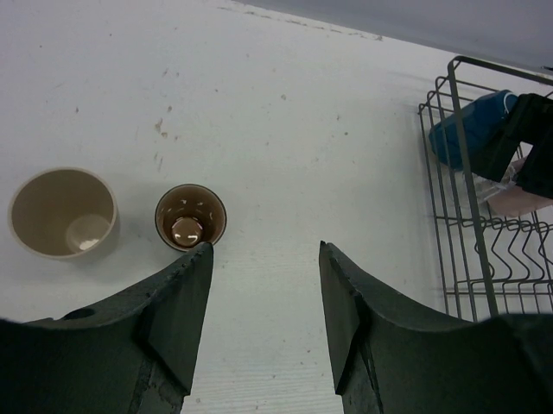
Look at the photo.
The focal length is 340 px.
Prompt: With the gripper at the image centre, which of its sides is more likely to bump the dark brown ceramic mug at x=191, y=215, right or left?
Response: left

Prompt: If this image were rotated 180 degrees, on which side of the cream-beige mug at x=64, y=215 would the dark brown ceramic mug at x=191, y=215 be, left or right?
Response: left

